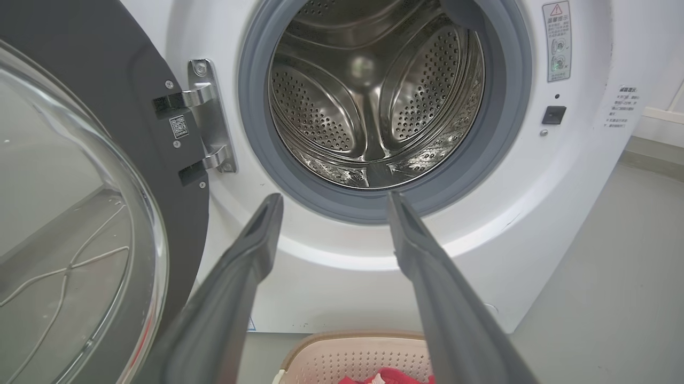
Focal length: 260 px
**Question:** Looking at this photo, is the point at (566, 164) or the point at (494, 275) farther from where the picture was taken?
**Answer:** point at (494, 275)

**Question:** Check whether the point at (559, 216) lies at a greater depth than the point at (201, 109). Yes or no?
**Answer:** Yes

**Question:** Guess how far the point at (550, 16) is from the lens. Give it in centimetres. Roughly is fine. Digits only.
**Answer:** 26

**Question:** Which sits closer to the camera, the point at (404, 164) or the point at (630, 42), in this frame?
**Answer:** point at (630, 42)

